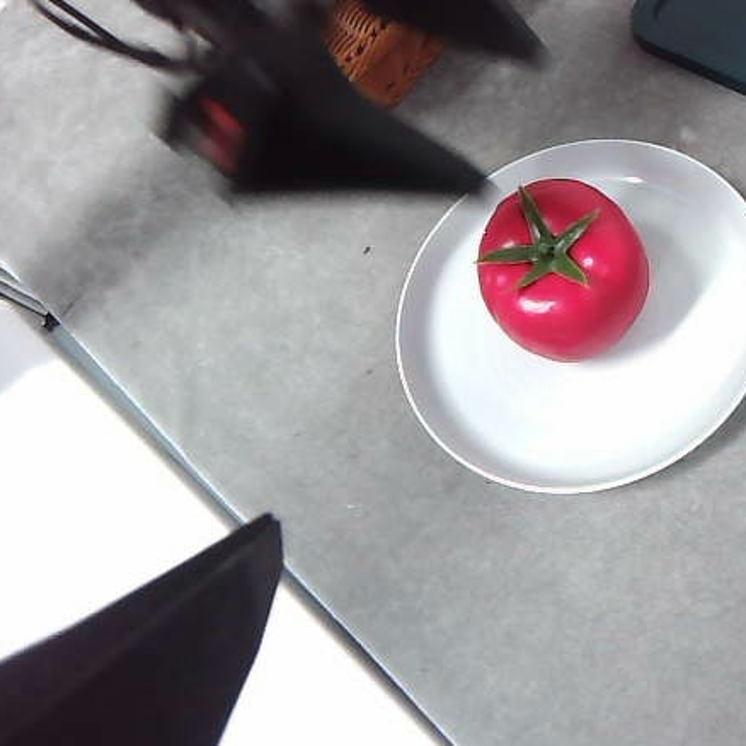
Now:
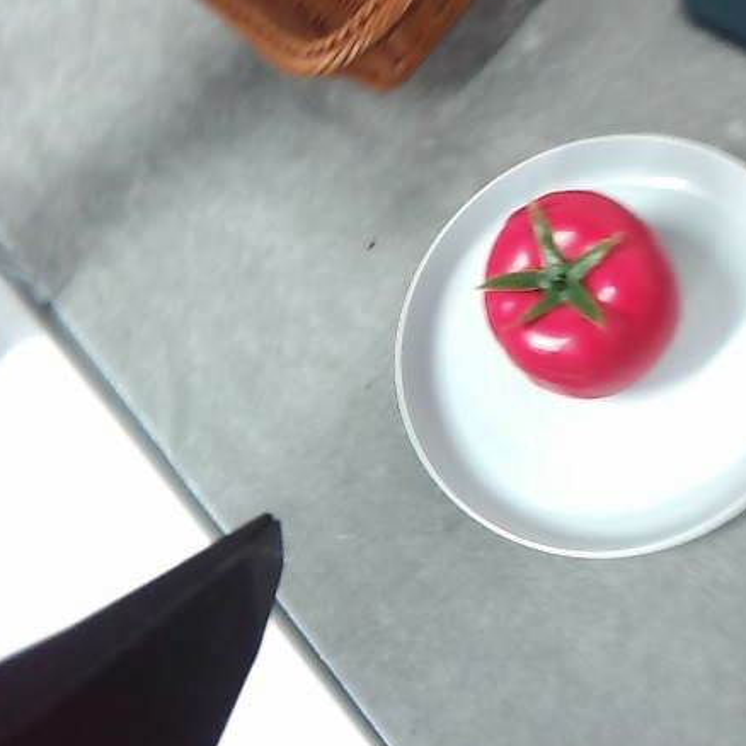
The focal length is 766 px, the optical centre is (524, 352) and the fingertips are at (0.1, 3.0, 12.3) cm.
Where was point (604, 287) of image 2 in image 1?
[586, 257]
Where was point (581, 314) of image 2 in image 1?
[569, 279]
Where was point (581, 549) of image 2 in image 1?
[569, 486]
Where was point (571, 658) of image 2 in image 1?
[565, 588]
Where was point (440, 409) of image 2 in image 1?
[437, 383]
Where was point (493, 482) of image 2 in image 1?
[488, 442]
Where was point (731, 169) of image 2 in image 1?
[684, 164]
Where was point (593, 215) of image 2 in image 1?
[574, 196]
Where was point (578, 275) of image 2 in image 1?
[564, 247]
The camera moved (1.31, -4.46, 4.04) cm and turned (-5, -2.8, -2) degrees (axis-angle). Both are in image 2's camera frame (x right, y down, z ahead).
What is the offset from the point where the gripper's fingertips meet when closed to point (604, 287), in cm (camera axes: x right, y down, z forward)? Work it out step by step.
Match in image 1: (586, 257)
Lens distortion: small
With the camera's turn undone = (586, 257) rotated by (5, 2.8, 2) degrees = (630, 190)
Disparity in y = 190 - 287 = -97 px
Pixels from centre = 190 - 352 = -162 px
Depth = (focal length * move down - pixels from centre * move ahead) / disparity = (766 * (-4.46) - (-162) * 4.04) / (-97) = (-3416.36 - (-654.48)) / (-97) = -2761.88 / (-97) = 28.5 cm
Right of the camera = (x - centre x) * depth / focal length = (604 - 524) * 28.5 / 766 = 3.0 cm
Down from the camera = (y - centre y) * depth / focal length = (287 - 352) * 28.5 / 766 = -2.4 cm
Offset = (right, down, depth) - fingertips = (3.0, -2.4, 28.5) - (0.1, 3.0, 12.3) = (2.9, -5.4, 16.2) cm
Between the fingers? no
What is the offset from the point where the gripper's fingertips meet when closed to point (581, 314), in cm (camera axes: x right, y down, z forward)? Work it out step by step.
Match in image 1: (569, 279)
Lens distortion: small
With the camera's turn undone = (569, 279) rotated by (5, 2.8, 2) degrees = (611, 213)
Disparity in y = 213 - 314 = -101 px
Pixels from centre = 213 - 352 = -139 px
Depth = (focal length * move down - pixels from centre * move ahead) / disparity = (766 * (-4.46) - (-139) * 4.04) / (-101) = (-3416.36 - (-561.56)) / (-101) = -2854.8 / (-101) = 28.3 cm
Right of the camera = (x - centre x) * depth / focal length = (581 - 524) * 28.3 / 766 = 2.1 cm
Down from the camera = (y - centre y) * depth / focal length = (314 - 352) * 28.3 / 766 = -1.4 cm
Offset = (right, down, depth) - fingertips = (2.1, -1.4, 28.3) - (0.1, 3.0, 12.3) = (2.0, -4.4, 16.0) cm
Between the fingers? no
